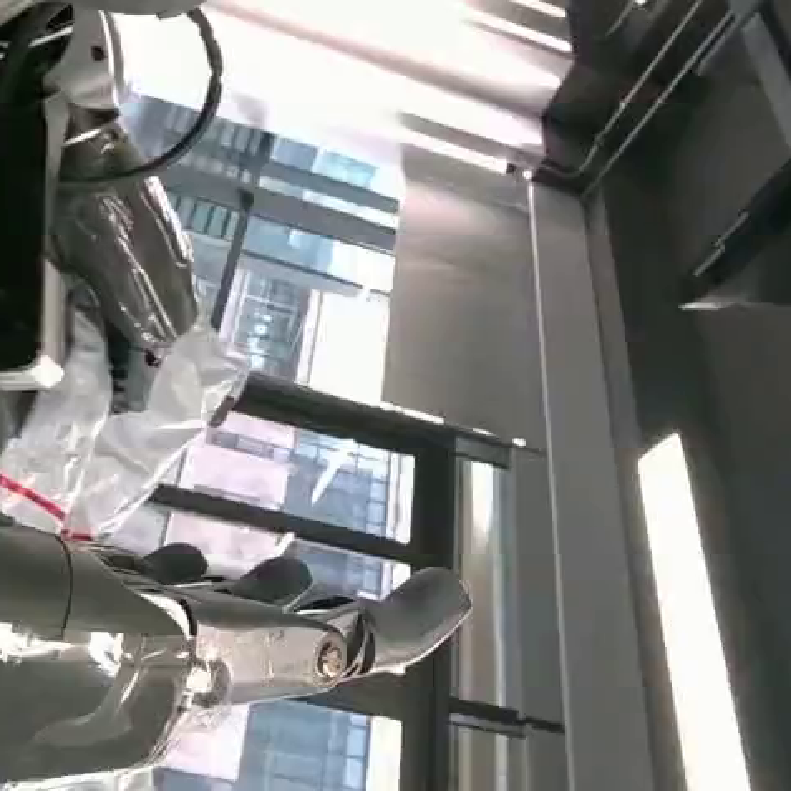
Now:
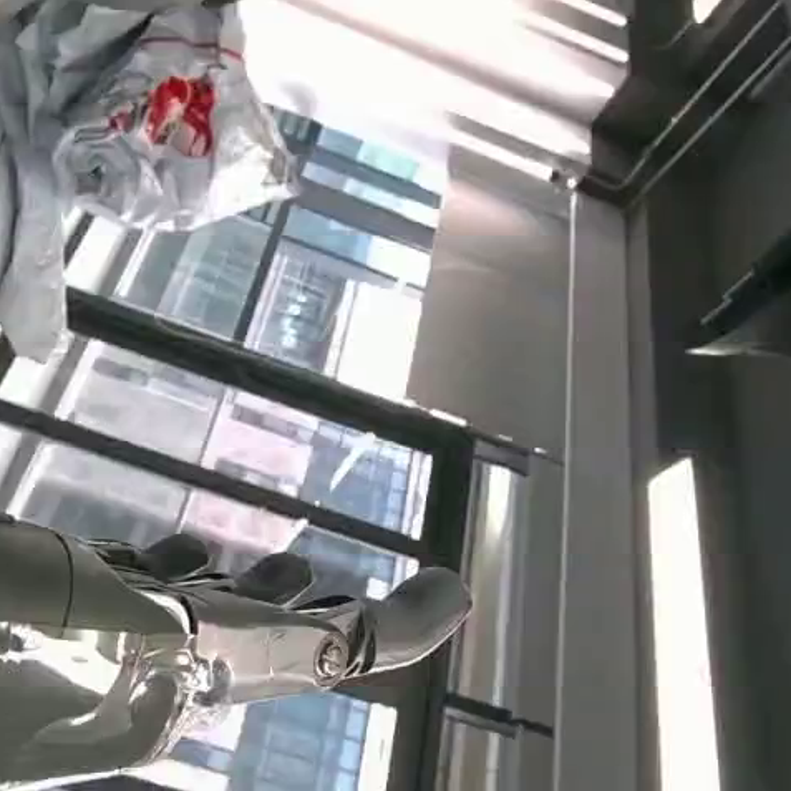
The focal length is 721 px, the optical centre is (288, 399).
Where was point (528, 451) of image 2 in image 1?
[508, 444]
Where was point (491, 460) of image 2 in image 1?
[472, 456]
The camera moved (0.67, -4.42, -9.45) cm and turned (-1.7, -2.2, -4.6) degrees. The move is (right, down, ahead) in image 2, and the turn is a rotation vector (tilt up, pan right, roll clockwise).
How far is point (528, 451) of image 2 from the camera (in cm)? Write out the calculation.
Same point in image 1: (508, 444)
Lens distortion: small
Without the rotation = (508, 444) rotated by (1.7, 2.2, 4.6) degrees = (535, 442)
Shift in y = 442 - 451 = -9 px, too small to triangulate
Depth by eye ≈ 351.2 cm
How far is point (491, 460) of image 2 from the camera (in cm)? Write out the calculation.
Same point in image 1: (472, 456)
Lens distortion: small
Without the rotation = (472, 456) rotated by (1.7, 2.2, 4.6) degrees = (497, 451)
Shift in y = 451 - 460 = -9 px, too small to triangulate
Depth by eye ≈ 352.0 cm
